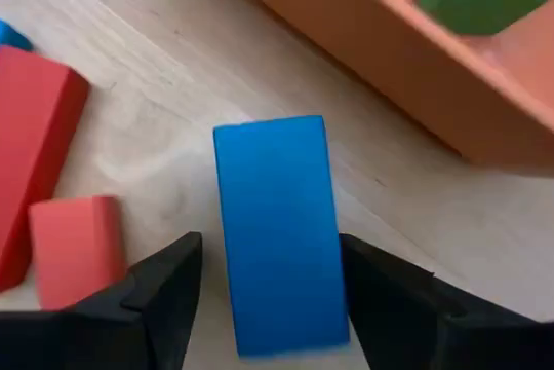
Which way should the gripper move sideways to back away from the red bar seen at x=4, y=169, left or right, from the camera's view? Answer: right
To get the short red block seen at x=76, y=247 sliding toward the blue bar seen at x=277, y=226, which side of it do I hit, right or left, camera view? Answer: left
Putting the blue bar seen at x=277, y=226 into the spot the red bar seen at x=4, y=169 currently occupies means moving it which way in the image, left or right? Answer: left
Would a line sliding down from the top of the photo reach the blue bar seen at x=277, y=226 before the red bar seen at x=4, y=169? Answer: no
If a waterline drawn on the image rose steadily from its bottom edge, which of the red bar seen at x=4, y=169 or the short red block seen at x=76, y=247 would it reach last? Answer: the red bar
